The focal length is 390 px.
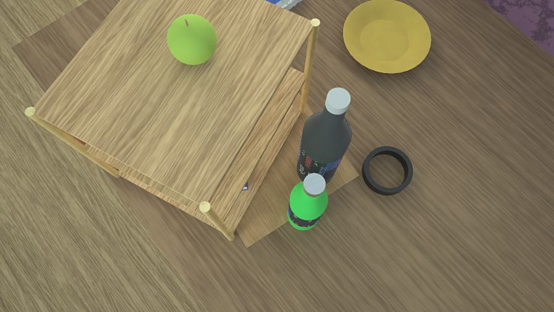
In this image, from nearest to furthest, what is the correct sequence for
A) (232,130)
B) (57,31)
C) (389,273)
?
1. (232,130)
2. (389,273)
3. (57,31)

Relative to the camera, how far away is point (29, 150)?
174.2 centimetres

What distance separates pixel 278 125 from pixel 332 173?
0.140 meters

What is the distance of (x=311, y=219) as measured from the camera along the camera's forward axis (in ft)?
2.036

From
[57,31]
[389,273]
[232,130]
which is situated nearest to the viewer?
[232,130]

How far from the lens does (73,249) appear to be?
1602 millimetres

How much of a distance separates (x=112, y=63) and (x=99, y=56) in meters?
0.021

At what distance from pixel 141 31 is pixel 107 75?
0.255 feet

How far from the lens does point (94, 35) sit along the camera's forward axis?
0.532m

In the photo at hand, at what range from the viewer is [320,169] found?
65.0cm

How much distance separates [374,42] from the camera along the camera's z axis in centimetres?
86.7

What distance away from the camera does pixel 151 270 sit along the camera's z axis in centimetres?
157.6

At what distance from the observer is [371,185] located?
2.443ft

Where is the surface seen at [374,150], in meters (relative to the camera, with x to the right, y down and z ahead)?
(0.191, -0.010, 0.762)

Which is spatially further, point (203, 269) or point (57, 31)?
point (57, 31)

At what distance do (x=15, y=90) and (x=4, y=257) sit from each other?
77.9 cm

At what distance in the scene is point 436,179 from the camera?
0.768m

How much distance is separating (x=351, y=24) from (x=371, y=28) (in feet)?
0.160

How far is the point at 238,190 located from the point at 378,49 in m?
0.480

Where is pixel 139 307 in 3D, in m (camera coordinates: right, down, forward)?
(-0.543, 0.596, 1.531)

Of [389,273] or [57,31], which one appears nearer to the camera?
[389,273]

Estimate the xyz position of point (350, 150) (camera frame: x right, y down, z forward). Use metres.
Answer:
(0.150, -0.011, 0.788)
